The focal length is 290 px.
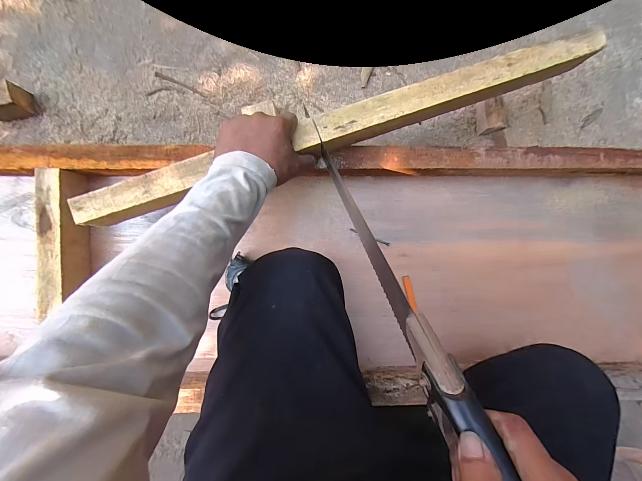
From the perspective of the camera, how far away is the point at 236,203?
30.4 centimetres

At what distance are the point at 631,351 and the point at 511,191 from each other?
0.360 m

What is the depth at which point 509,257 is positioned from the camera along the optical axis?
1.685 ft

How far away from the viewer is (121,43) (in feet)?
1.737

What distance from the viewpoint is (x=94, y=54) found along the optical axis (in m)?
0.525

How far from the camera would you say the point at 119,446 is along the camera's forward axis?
14.8cm

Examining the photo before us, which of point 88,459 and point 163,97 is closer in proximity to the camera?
point 88,459

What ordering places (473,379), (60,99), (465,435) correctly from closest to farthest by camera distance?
(465,435), (473,379), (60,99)

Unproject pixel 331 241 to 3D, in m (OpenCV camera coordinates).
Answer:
(0.018, 0.002, 0.504)

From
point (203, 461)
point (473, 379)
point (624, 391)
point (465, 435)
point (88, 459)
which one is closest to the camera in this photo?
point (88, 459)

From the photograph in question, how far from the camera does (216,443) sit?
0.283m

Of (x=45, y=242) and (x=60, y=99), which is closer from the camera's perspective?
(x=45, y=242)

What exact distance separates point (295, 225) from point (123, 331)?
333 mm

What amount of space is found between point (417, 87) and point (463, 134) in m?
0.217

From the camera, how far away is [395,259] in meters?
0.507

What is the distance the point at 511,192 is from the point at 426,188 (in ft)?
0.494

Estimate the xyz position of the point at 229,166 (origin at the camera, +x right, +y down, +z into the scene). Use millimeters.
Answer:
(-102, -83, 322)

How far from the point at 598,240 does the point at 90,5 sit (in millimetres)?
1003

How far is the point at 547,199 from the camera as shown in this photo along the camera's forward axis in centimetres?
51.1

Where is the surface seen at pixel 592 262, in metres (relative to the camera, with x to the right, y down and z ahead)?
(0.492, 0.040, 0.524)

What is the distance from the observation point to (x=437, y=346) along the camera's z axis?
24.8 centimetres

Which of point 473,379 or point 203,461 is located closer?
point 203,461

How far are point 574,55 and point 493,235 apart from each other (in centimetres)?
27.5
